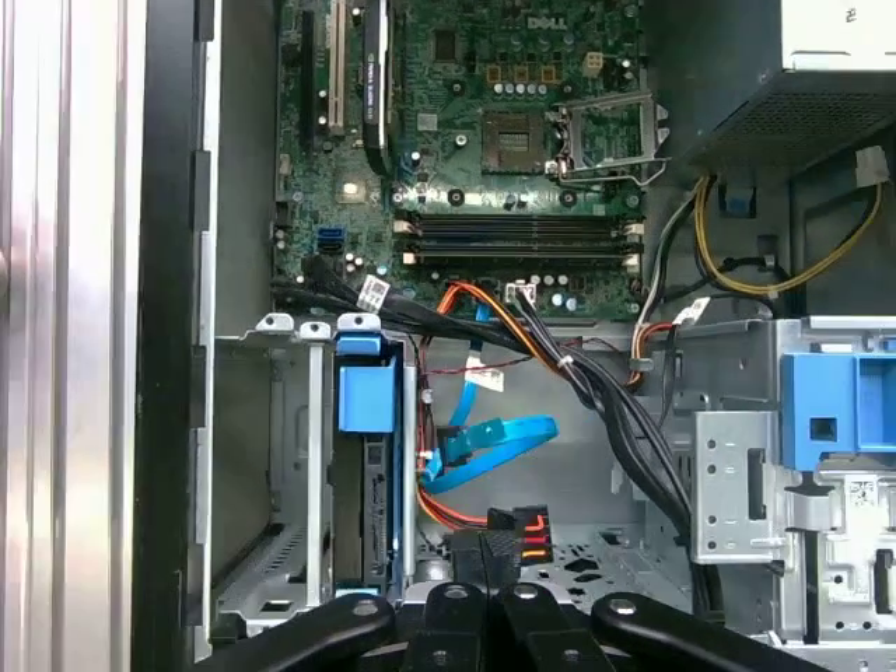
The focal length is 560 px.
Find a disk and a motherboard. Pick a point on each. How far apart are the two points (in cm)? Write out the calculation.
Disk: at (377, 476), depth ≈ 22.6 cm
Motherboard: at (490, 154), depth ≈ 37.1 cm
Difference in the image plane ≈ 18.9 cm
Depth difference = 37.1 - 22.6 = 14.5 cm
Distance = √(difference in the image plane² + depth difference²) = √(18.9² + 14.5²) = 23.8 cm
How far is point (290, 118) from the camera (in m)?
0.363
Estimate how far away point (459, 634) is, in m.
0.096
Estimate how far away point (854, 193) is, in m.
0.340
